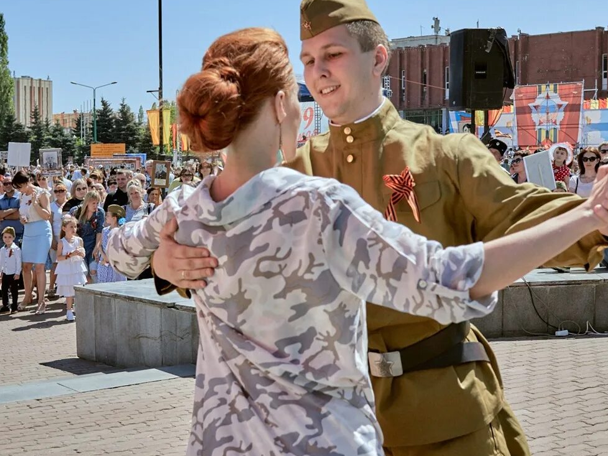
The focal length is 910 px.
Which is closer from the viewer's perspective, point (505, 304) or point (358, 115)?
point (358, 115)

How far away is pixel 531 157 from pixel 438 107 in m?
61.5

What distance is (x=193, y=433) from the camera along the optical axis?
81.7 inches

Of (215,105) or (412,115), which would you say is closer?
(215,105)

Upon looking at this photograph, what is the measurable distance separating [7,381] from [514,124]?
30.4 m

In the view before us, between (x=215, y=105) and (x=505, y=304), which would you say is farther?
(x=505, y=304)

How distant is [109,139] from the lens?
7161 centimetres

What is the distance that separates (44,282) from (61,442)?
7.77 m

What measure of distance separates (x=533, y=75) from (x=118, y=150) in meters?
30.6

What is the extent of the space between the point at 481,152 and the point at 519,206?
0.89ft

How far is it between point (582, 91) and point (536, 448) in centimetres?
3106

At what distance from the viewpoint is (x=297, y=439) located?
191 centimetres

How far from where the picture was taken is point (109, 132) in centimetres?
7180

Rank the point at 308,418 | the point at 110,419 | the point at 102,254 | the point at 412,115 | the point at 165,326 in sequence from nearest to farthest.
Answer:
the point at 308,418 < the point at 102,254 < the point at 110,419 < the point at 165,326 < the point at 412,115

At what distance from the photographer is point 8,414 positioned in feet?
24.1

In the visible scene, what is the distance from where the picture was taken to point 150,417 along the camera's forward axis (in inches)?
279

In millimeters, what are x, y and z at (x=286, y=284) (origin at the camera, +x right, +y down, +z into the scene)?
(-36, 120, 1928)

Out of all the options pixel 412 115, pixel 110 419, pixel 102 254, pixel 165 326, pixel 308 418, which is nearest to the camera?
pixel 308 418

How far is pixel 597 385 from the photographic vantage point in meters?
7.83

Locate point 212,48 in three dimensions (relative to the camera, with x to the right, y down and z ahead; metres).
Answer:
(-0.21, -0.41, 2.10)

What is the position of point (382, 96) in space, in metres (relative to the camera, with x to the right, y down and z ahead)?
(0.25, -0.42, 2.92)

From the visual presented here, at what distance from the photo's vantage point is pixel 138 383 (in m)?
8.10

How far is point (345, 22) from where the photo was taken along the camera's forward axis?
2739 mm
